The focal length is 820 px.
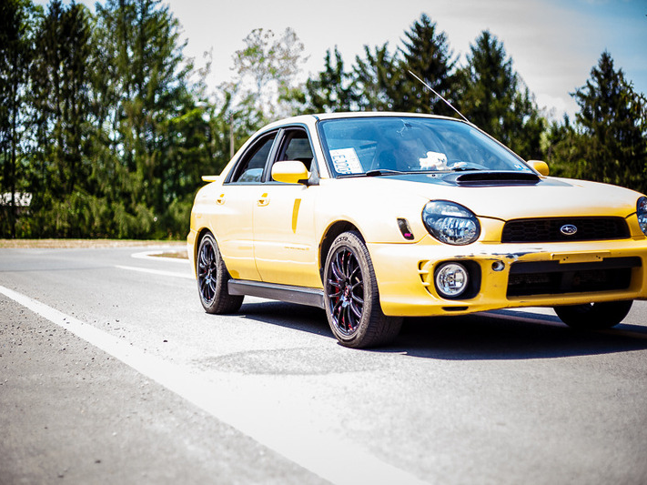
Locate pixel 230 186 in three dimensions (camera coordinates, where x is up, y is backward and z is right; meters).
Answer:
(0.52, -7.55, -0.86)

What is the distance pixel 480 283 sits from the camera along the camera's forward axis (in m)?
4.90

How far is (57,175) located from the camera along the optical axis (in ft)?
172

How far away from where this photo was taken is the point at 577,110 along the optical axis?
55.7m

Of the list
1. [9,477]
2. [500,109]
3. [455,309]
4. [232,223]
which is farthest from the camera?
[500,109]

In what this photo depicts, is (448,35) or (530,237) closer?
(530,237)

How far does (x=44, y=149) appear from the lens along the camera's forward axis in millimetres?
53030

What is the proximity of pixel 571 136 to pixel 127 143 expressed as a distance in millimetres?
28220

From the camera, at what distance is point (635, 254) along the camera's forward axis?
17.1 ft

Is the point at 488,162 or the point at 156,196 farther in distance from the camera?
the point at 156,196

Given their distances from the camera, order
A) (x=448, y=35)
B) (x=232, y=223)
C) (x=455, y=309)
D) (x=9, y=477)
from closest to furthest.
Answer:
(x=9, y=477) < (x=455, y=309) < (x=232, y=223) < (x=448, y=35)

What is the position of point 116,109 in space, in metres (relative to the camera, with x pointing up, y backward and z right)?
(8.49, -52.30, -13.26)

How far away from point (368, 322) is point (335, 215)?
83cm

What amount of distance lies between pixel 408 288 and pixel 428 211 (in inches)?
19.3

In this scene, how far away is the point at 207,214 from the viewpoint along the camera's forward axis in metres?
7.84

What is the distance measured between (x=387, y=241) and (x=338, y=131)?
1557 millimetres

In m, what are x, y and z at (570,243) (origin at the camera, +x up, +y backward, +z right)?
(-0.01, -5.06, 1.51)

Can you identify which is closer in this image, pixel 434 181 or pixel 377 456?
pixel 377 456

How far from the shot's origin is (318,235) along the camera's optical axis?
5863 millimetres

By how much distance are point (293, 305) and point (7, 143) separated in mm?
47762

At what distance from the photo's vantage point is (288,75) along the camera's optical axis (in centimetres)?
5791

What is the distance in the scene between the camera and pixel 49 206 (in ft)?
169

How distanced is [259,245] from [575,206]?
2616 millimetres
